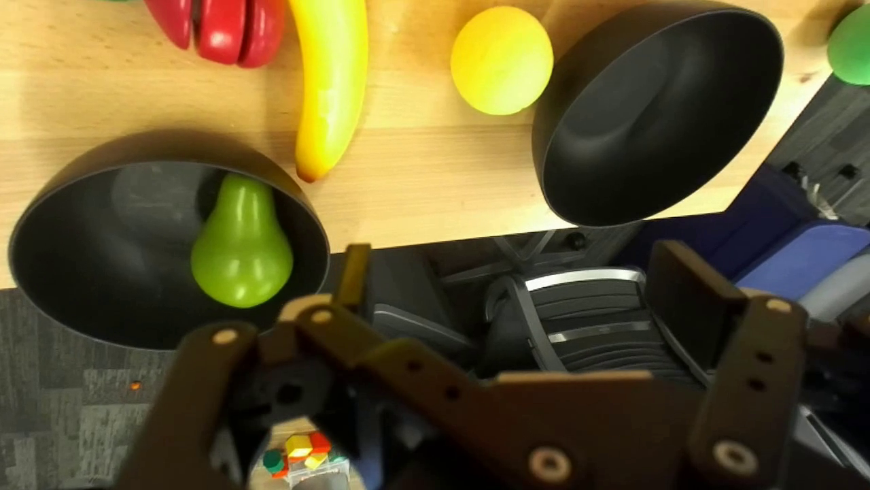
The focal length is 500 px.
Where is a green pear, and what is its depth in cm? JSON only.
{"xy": [240, 245], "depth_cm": 31.1}
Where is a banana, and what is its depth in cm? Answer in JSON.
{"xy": [334, 81], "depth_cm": 26.1}
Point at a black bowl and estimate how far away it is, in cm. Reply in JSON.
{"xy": [88, 278], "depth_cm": 31.4}
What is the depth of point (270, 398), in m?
0.10
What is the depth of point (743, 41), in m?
0.33
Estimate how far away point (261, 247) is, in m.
0.32
